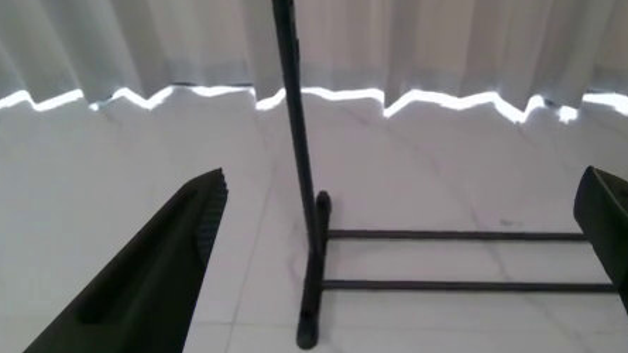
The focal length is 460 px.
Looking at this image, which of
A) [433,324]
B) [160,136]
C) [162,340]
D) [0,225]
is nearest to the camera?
[162,340]

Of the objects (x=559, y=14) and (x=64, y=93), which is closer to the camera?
(x=559, y=14)

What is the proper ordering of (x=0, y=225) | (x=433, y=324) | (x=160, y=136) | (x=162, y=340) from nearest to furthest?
(x=162, y=340) < (x=433, y=324) < (x=0, y=225) < (x=160, y=136)

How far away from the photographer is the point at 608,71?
135.0cm

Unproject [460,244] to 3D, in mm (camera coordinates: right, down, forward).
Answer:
(348, 161, 1028)

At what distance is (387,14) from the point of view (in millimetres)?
1314

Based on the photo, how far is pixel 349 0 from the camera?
4.375ft

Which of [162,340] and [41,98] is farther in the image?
[41,98]

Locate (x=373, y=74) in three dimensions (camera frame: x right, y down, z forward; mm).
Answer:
(199, -330, 1467)

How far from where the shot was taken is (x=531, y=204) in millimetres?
1106

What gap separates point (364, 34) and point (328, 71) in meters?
0.175

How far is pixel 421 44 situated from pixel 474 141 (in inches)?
13.67

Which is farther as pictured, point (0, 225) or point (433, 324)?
point (0, 225)

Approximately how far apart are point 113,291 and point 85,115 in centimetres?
156.0

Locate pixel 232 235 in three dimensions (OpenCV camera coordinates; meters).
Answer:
(-0.189, 0.141, 1.109)

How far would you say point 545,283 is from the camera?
3.033 feet

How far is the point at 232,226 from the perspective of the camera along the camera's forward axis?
112.8 cm

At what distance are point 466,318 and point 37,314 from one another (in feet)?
2.901

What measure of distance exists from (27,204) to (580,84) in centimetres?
159.8

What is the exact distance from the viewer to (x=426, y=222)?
3.579 ft

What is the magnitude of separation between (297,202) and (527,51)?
2.673 feet

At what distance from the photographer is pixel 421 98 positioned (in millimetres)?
1481

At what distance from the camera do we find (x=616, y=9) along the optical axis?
1.217 m
